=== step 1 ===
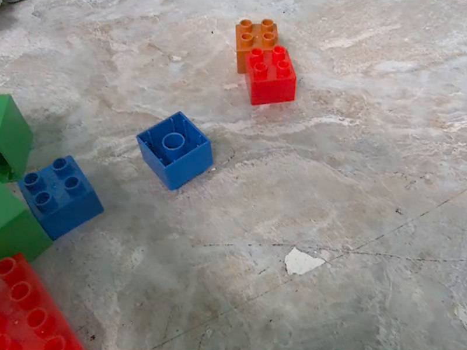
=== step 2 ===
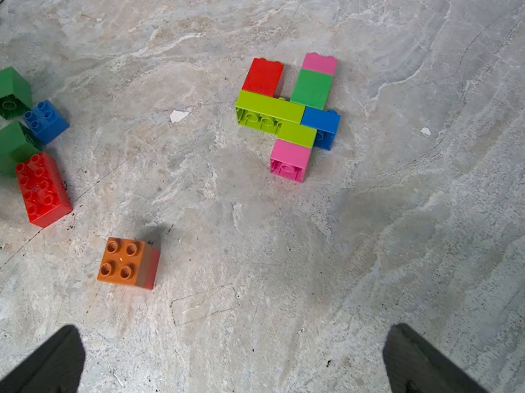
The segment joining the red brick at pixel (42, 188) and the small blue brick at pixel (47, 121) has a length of 75 mm.
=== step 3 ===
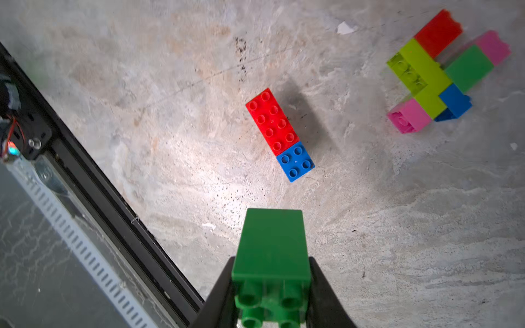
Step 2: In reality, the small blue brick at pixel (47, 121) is 33 mm wide.
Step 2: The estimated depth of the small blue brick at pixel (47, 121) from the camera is 330 mm.
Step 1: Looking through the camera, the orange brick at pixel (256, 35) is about 303 mm away.
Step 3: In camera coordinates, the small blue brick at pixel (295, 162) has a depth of 203 mm.
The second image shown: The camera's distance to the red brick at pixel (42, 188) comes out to 294 mm.
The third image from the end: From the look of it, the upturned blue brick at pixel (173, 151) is 230 mm from the camera.
